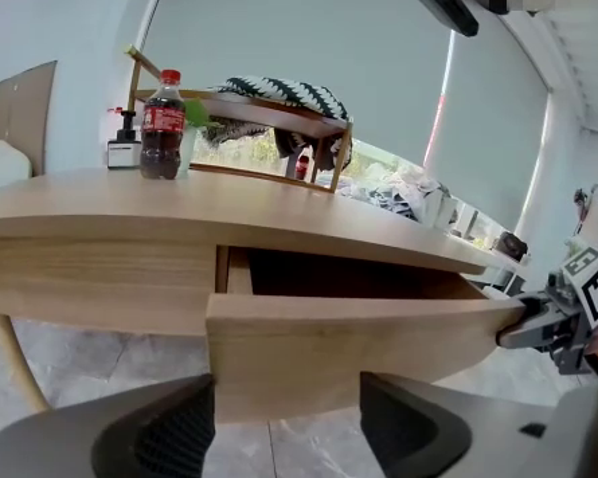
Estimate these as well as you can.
When the cola bottle at (163, 125) and pixel (395, 137) are compared by distance to the camera, the closer is the cola bottle at (163, 125).
Measured from the camera, pixel (355, 437) is 33 cm away.
From the viewpoint of this photo, pixel (118, 147) is 36 cm away.
The range from the camera to pixel (169, 395) is 5 cm.
The scene depth at pixel (445, 169) is 130 cm.
Relative to the camera, pixel (406, 165) sits at a depth of 126 cm.
